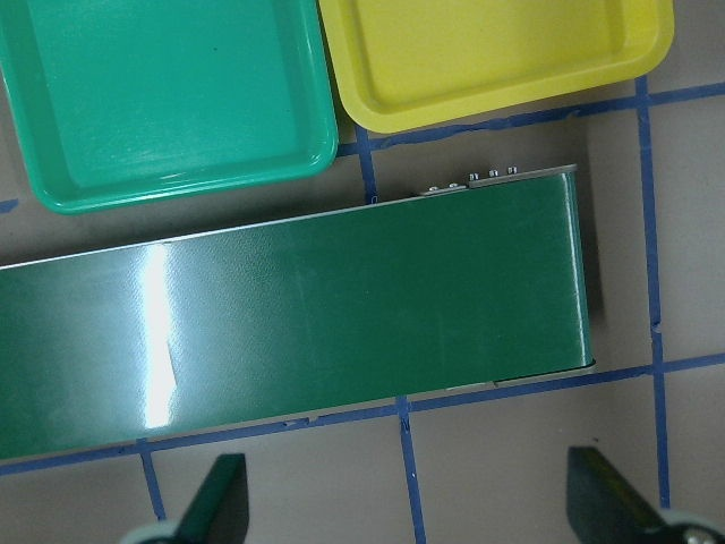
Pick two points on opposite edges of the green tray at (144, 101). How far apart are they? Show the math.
Physical size ~ 25.4 cm
Opposite edges: (11, 106), (332, 106)
Size in pixels = 332 - 11 = 321 px
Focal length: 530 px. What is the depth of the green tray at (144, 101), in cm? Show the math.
Depth = focal length * physical size / size in pixels = 530 * 25.4 / 321 = 41.9 cm
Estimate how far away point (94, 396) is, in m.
0.406
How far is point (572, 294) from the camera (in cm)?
39.5
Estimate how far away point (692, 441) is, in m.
0.496
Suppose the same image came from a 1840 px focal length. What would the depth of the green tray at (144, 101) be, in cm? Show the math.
Depth = focal length * physical size / size in pixels = 1840 * 25.4 / 321 = 145.6 cm
